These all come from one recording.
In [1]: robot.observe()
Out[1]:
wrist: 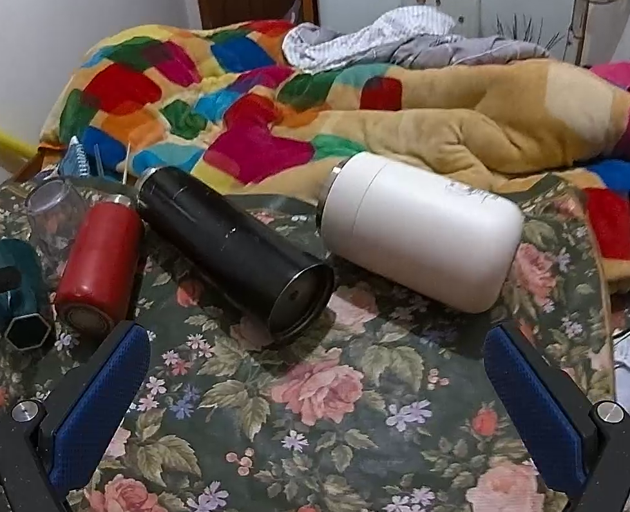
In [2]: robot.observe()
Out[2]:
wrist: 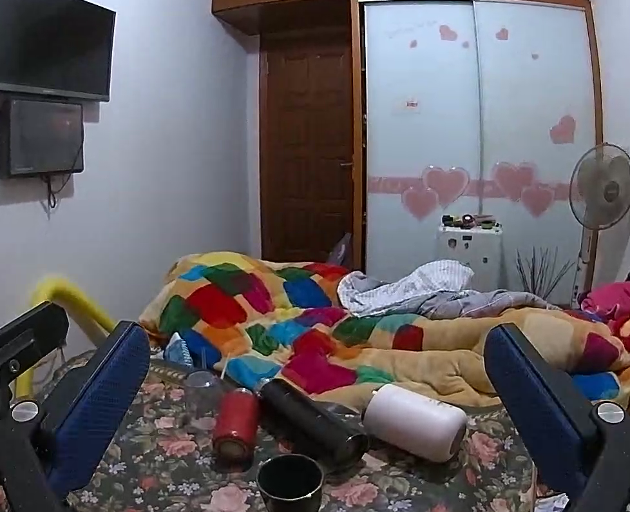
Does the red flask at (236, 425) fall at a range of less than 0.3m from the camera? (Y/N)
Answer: N
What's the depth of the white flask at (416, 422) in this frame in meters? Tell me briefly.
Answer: Looks like 0.494m.
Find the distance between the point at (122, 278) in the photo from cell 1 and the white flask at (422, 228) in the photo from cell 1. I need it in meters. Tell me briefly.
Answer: Best guess: 0.223m.
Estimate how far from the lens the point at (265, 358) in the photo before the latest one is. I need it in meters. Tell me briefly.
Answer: 0.274m from the camera.
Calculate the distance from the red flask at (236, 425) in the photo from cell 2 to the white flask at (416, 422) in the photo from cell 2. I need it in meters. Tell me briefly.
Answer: Somewhere around 0.247m.
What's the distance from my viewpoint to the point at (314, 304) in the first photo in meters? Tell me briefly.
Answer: About 0.289m.
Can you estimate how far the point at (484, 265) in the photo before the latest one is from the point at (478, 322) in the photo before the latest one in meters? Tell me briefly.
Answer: I'd say 0.063m.
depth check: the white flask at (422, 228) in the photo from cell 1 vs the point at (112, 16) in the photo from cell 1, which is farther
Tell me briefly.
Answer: the point at (112, 16) in the photo from cell 1
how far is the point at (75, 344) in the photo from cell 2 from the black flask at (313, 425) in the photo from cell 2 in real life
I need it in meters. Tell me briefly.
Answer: Around 1.489m, point to point.
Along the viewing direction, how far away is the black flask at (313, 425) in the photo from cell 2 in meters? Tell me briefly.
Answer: About 0.523m from the camera.
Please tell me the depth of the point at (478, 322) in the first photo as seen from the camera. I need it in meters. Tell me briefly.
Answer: Looks like 0.276m.
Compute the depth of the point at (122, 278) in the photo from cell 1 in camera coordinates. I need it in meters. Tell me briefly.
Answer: It's roughly 0.283m from the lens.
